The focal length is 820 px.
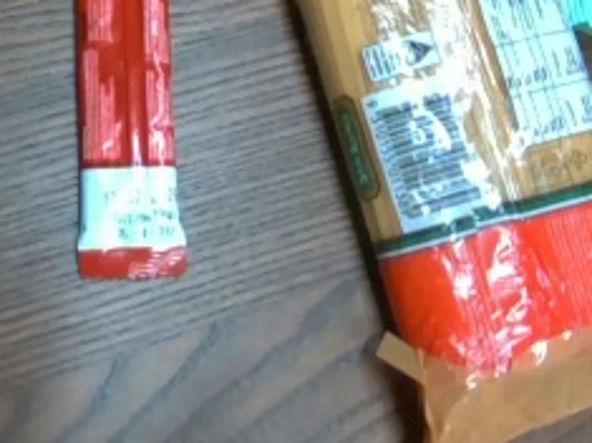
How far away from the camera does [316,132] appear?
10.81 inches

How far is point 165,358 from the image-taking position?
25.2 cm

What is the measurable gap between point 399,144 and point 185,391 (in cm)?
10.0

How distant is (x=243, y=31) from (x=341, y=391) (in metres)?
0.121

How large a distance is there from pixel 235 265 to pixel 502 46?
0.106m

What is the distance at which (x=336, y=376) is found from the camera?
268 millimetres

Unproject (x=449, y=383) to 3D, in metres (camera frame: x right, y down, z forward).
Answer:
(0.045, 0.049, 0.256)

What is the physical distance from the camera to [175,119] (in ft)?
0.853

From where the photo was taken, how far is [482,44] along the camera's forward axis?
26.0cm

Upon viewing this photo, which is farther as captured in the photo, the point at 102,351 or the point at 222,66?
the point at 222,66

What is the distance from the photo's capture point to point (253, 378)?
260 millimetres

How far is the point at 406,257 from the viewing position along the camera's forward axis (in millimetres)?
258

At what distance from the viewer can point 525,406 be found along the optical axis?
0.267 metres

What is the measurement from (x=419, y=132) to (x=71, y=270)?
0.114 meters

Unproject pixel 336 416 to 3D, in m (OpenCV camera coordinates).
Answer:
(0.012, 0.062, 0.267)

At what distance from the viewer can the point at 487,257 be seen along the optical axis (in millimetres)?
256

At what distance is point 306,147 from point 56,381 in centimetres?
10.9

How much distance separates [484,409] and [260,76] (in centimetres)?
12.5

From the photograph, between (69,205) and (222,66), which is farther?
(222,66)

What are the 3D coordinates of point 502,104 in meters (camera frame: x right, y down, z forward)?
(0.061, -0.035, 0.260)

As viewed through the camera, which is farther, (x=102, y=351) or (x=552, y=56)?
(x=552, y=56)
